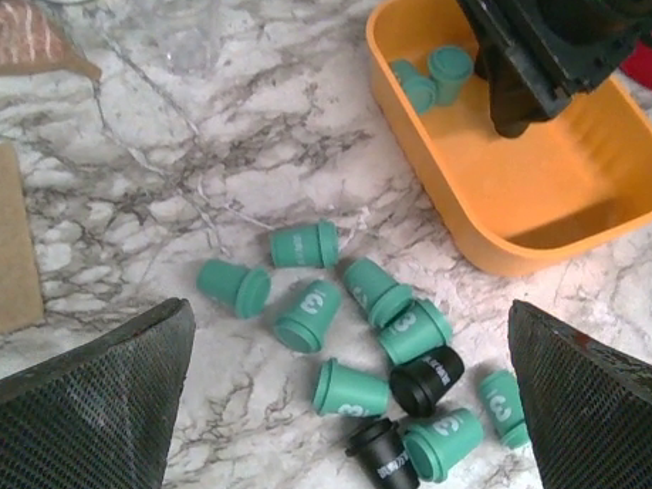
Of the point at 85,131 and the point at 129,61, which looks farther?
the point at 129,61

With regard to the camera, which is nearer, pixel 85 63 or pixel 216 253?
pixel 216 253

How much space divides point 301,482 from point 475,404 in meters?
0.121

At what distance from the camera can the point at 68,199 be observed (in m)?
0.421

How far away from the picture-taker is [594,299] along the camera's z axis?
39.5cm

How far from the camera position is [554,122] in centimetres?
45.8

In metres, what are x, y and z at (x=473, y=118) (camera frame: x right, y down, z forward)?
(0.124, -0.105, 0.460)

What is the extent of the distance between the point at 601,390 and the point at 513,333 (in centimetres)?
5.4

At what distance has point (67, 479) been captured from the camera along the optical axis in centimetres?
8.8

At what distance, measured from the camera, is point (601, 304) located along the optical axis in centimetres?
39.3

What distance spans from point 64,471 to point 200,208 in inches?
13.52

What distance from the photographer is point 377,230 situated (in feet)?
1.362

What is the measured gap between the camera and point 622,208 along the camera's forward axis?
16.31 inches

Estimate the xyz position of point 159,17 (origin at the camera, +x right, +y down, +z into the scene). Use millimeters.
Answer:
(-148, -203, 503)

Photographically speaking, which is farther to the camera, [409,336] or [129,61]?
[129,61]

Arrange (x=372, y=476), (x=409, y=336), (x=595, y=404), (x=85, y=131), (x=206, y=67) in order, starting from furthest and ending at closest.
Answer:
(x=206, y=67) > (x=85, y=131) > (x=409, y=336) > (x=372, y=476) > (x=595, y=404)

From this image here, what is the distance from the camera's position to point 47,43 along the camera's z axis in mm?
458

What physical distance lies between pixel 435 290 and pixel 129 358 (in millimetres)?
308

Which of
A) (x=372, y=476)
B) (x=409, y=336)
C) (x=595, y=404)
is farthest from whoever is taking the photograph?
(x=409, y=336)

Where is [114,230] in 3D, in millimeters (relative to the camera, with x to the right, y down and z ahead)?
(-153, -10, 410)

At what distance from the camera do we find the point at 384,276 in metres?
0.370

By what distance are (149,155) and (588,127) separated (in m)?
0.349
